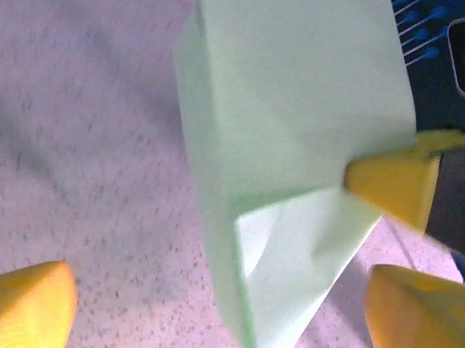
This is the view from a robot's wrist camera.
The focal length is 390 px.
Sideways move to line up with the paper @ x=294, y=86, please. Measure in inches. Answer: right 1.4 in
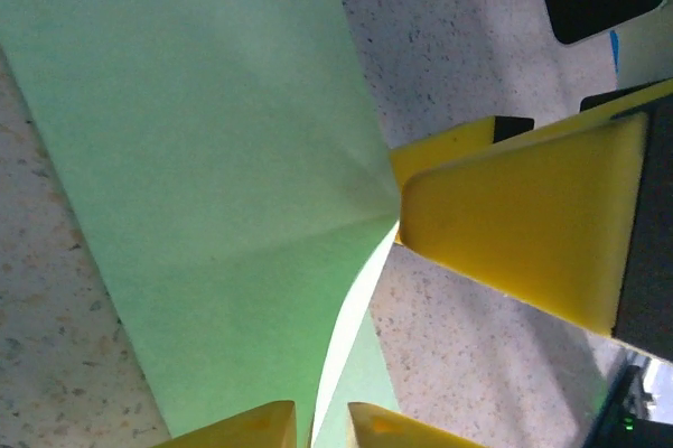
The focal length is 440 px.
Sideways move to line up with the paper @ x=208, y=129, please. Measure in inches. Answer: left 1.5 in
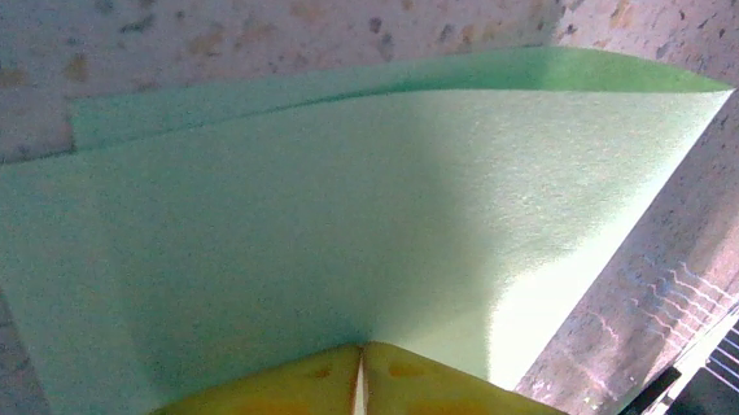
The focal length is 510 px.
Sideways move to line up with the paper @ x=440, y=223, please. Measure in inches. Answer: right 0.5 in
